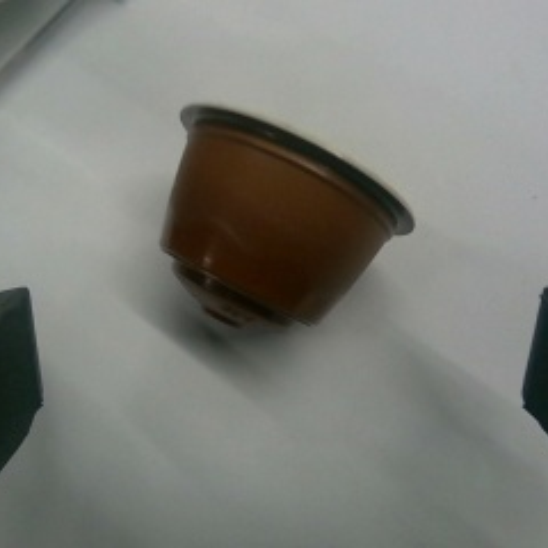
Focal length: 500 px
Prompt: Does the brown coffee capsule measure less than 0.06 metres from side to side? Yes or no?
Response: yes

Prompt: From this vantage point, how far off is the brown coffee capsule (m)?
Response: 0.087 metres

